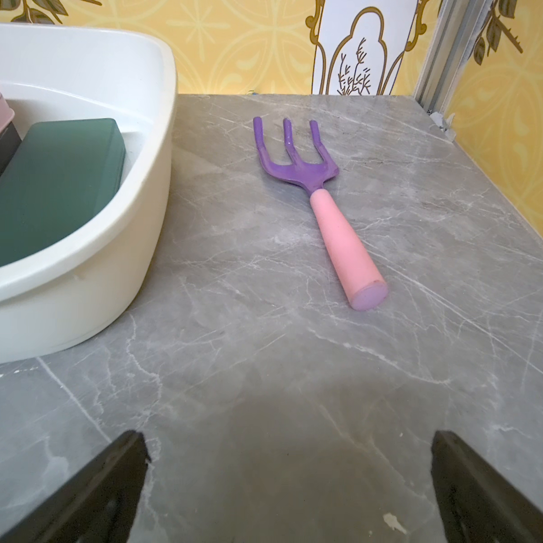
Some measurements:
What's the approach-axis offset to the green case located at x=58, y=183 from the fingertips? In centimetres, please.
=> ~15.6 centimetres
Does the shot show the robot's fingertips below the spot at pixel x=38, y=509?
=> no
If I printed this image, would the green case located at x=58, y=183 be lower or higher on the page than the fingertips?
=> higher
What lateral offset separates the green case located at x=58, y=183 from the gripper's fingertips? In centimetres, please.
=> left by 16.0 centimetres
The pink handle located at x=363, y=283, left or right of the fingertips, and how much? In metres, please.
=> right by 0.050 metres
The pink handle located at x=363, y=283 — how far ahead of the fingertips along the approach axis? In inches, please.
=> ~4.2 inches
